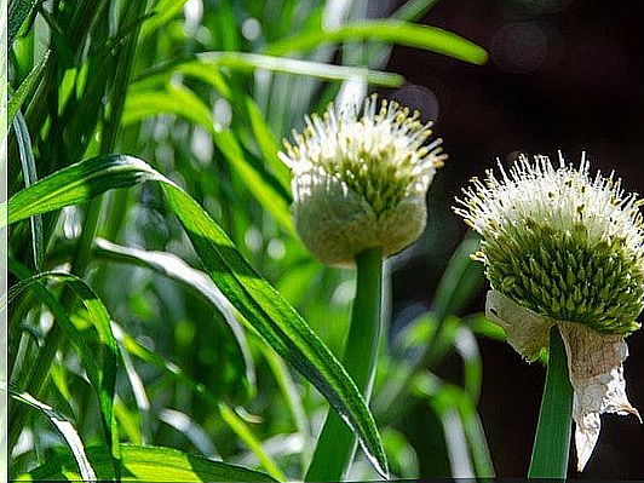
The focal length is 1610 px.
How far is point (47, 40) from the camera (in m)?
0.384
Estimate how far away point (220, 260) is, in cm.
34.0
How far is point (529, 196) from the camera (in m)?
0.343
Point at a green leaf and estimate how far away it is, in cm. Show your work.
Position in the image: (225, 279)
Endpoints: (69, 166), (385, 456)
Size in pixels = sqrt((385 - 69)^2 + (456 - 166)^2) = 429 px
Actual size: about 9.0 cm
Depth = focal length * actual size / size in pixels = 1610 * 9.0 / 429 = 33.8 cm
